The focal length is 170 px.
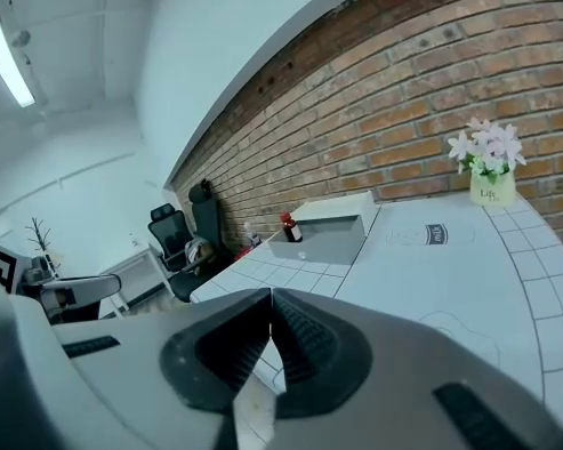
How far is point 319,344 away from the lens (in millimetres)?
71

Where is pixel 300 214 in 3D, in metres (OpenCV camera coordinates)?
(0.065, -0.036, 0.572)

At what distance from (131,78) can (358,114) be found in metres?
3.311

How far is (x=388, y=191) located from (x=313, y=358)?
0.623 metres

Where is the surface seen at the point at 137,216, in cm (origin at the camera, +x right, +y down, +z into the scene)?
(-217.8, -8.2, 213.1)

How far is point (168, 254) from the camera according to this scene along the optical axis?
202.0cm

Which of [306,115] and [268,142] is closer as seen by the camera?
[306,115]

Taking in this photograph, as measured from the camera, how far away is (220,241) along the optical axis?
1.348m

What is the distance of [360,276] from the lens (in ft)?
1.040

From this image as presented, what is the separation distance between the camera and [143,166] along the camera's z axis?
2166mm

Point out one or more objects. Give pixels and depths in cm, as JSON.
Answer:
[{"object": "red cap", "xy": [284, 216], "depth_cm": 52.0}, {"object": "open grey box", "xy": [335, 238], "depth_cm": 48.6}]

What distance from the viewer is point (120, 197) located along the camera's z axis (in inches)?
76.95

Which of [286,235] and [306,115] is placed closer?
[286,235]

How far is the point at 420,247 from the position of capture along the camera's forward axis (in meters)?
0.307

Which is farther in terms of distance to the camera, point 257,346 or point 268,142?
point 268,142

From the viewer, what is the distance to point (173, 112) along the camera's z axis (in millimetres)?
1041

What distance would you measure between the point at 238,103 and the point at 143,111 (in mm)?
2037

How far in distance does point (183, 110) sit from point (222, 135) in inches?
13.93
